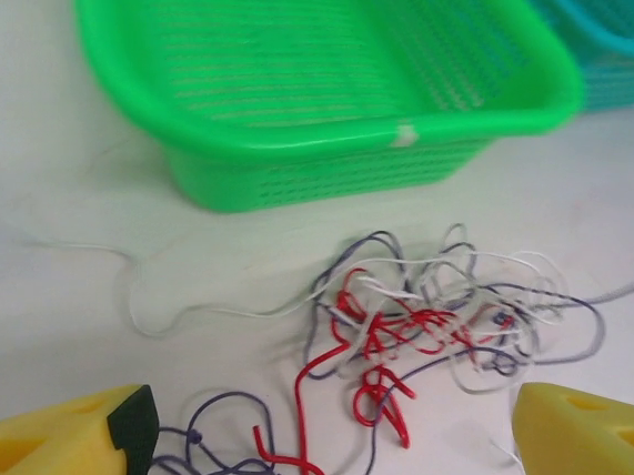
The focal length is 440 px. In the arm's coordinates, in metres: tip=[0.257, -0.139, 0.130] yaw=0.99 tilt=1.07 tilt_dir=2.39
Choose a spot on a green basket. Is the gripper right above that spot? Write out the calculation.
Green basket: pixel (283, 89)
Going straight down, the gripper lands at: (256, 470)
Error right in the picture ≈ -0.004 m
Error up in the picture ≈ 0.244 m
Picture right, in the arm's axes = (cos(yaw), sin(yaw)) = (cos(0.99), sin(0.99)) = (0.549, 0.836)
Picture up, in the arm's axes = (-sin(yaw), cos(yaw)) = (-0.836, 0.549)
Move = error right × picture right + error up × picture up = -0.004 × (0.549, 0.836) + 0.244 × (-0.836, 0.549) = (-0.206, 0.131) m
Goal = tip + move = (0.257, -0.139) + (-0.206, 0.131) = (0.051, -0.008) m
Length of the move = √((-0.206)² + 0.131²) = 0.244 m
Lined up (within 0.02 m)? 0.244 ≥ 0.02, so no
